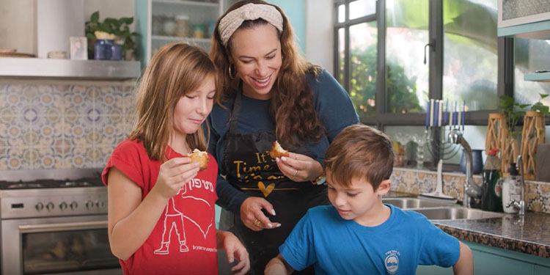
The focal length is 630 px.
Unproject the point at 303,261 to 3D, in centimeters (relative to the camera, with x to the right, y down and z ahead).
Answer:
(8, 33, 166)

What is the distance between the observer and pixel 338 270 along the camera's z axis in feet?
5.33

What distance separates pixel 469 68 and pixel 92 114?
8.50ft

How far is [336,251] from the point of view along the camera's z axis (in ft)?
5.36

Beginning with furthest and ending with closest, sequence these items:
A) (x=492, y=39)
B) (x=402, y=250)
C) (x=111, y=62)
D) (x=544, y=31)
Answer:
(x=111, y=62) → (x=492, y=39) → (x=544, y=31) → (x=402, y=250)

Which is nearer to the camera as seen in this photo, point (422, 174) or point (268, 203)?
point (268, 203)

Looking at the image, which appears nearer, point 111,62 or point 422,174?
point 422,174

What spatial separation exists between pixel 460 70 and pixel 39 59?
2.53 meters

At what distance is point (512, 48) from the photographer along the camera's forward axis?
3.09 metres

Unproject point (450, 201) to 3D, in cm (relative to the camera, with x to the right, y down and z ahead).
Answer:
(88, 32, 315)

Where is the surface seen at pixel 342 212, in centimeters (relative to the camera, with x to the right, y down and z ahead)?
(17, 19, 160)

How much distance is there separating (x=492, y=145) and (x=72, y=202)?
7.91 ft

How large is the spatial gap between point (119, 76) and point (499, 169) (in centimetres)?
243

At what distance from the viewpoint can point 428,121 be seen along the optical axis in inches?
136

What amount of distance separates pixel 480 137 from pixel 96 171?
2.60 metres

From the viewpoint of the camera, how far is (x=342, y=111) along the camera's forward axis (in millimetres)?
1895

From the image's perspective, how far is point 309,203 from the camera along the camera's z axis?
195 cm

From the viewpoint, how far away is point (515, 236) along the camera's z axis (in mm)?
2232

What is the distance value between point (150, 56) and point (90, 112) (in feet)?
2.28

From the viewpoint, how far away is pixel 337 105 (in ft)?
6.23

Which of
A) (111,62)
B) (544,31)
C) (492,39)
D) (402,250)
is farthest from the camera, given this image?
(111,62)

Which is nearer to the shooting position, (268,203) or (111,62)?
(268,203)

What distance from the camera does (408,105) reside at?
3.87 m
